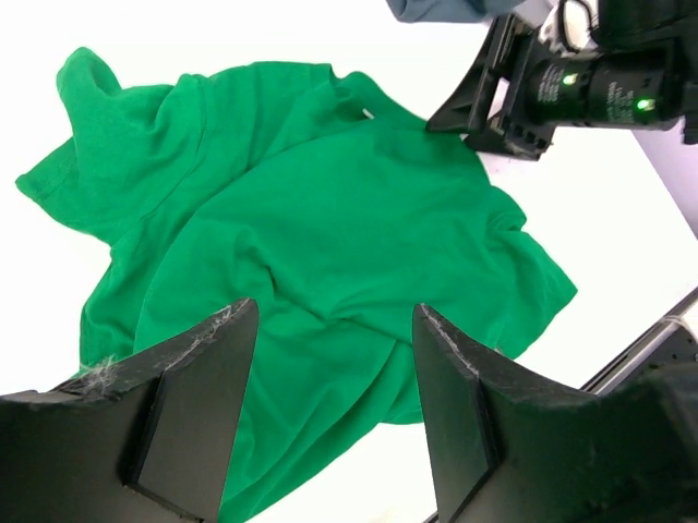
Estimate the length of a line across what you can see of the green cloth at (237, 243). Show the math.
True size ≈ 36.7 cm
Endpoints: (79, 352), (420, 118)
Size in pixels = √((420 − 79)² + (352 − 118)²) = 414 px
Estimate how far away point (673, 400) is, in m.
0.03
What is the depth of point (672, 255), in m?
0.57
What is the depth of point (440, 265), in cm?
38.6
